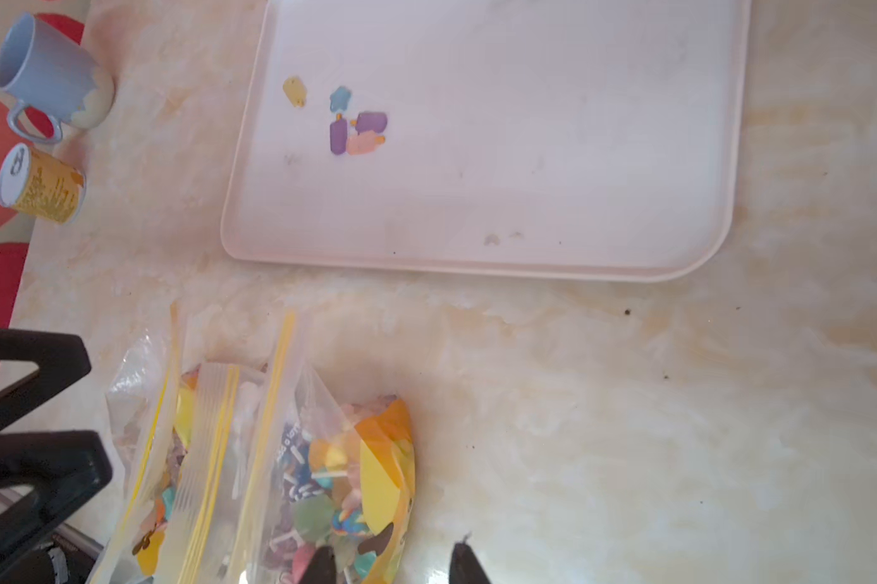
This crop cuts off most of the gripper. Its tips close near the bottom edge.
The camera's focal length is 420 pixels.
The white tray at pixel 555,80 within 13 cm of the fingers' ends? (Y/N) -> N
